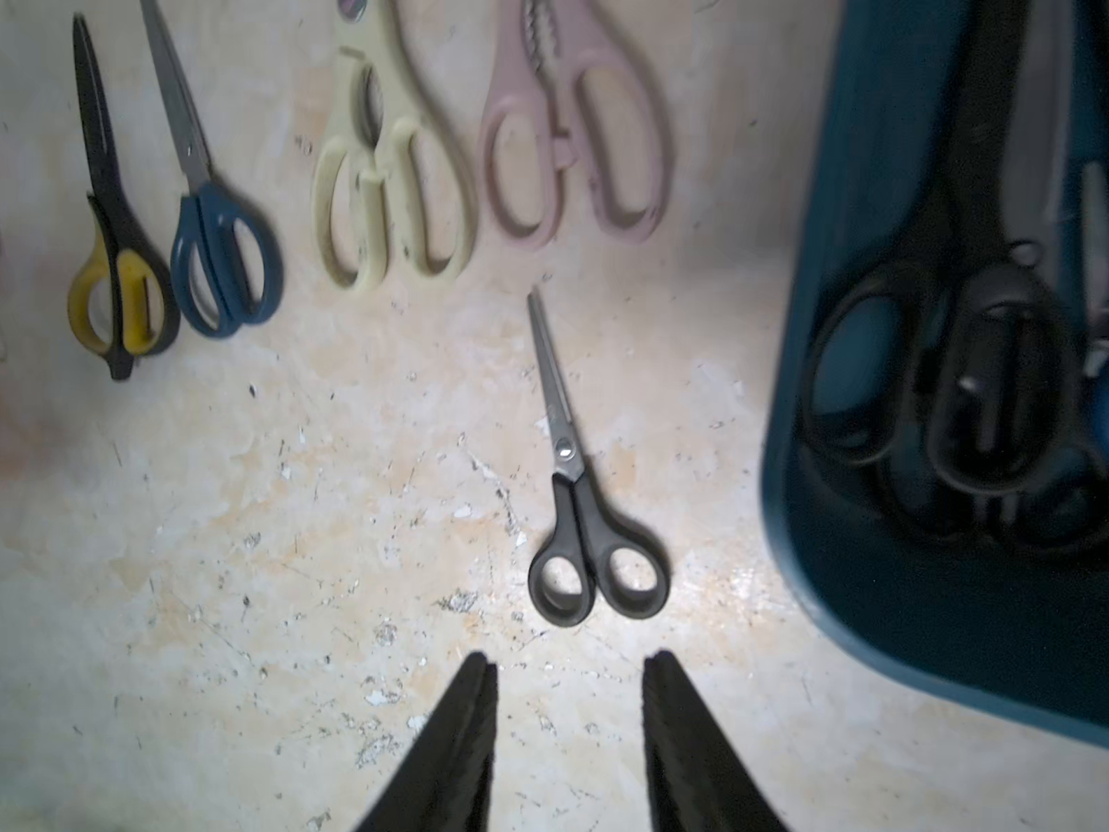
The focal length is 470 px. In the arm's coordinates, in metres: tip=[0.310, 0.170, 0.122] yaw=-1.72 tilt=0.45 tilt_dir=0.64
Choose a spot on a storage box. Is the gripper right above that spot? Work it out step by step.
Storage box: at (952, 639)
Where the gripper would land: (632, 498)
Offset right in the image ≈ 0.095 m
Offset up in the image ≈ -0.011 m
Image right, in the arm's axes = (cos(yaw), sin(yaw)) = (cos(-1.72), sin(-1.72)) = (-0.149, -0.989)
Image up, in the arm's axes = (-sin(yaw), cos(yaw)) = (0.989, -0.149)
Move = offset right × image right + offset up × image up = 0.095 × (-0.149, -0.989) + (-0.011) × (0.989, -0.149) = (-0.025, -0.092) m
New position = tip + move = (0.310, 0.170) + (-0.025, -0.092) = (0.285, 0.078) m
Distance to move = √((-0.025)² + (-0.092)²) = 0.095 m
Lined up (within 0.02 m)? 0.095 ≥ 0.02, so no
